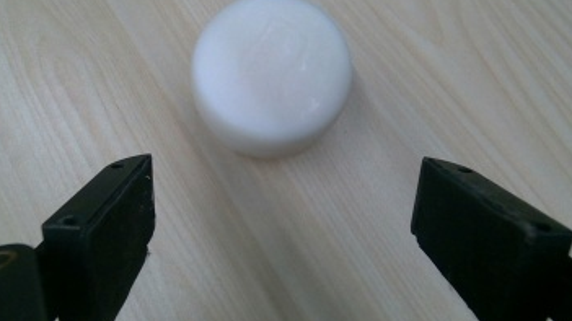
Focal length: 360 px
Q1. how wide would u say the round white soap bar is
A1. 6.4 centimetres.

Q2. how far away is the round white soap bar from the camera in this shot
A2. 13.5 centimetres.

